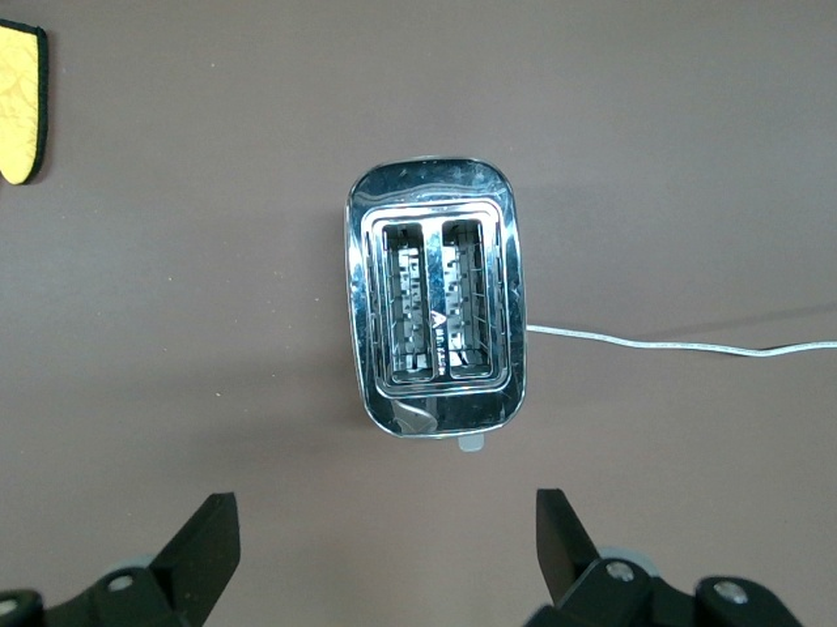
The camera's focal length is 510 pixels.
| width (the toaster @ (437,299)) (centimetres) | 15 |
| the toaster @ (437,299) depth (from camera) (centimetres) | 44 |
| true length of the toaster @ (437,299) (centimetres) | 24 |
